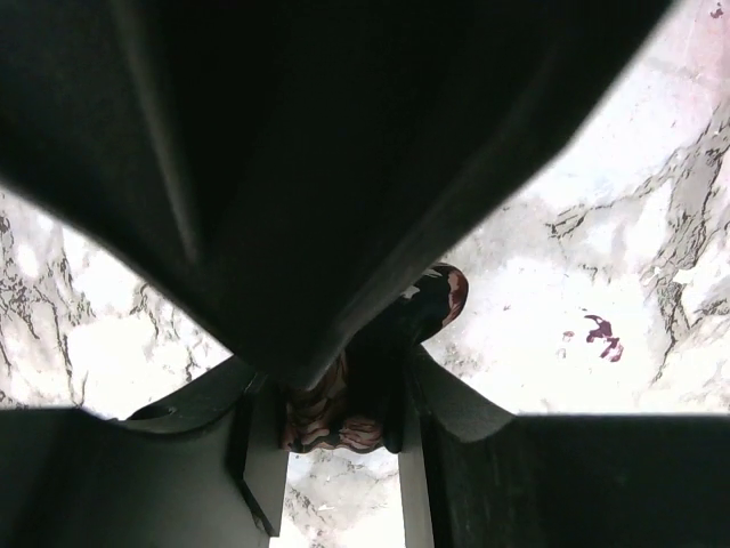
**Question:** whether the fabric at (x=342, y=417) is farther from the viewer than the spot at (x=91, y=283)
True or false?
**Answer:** false

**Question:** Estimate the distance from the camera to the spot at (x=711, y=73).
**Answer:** approximately 12.9 cm

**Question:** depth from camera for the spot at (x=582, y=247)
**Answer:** approximately 14.8 cm

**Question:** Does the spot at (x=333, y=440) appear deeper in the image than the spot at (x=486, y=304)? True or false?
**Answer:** false

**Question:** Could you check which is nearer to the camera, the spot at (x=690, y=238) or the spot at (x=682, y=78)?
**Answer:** the spot at (x=682, y=78)

